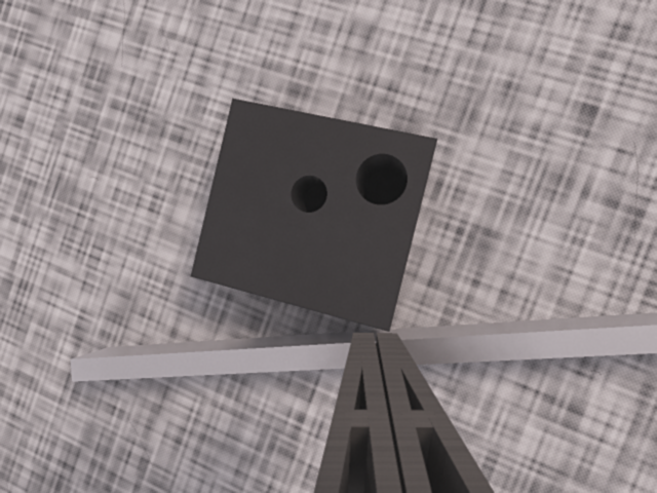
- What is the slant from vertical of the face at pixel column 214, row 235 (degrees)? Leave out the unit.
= 90
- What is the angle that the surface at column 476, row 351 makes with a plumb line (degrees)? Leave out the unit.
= 90
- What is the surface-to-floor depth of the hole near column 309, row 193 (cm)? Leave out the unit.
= 2
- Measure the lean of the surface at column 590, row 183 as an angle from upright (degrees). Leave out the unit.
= 90
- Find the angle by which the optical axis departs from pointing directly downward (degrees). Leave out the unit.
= 10
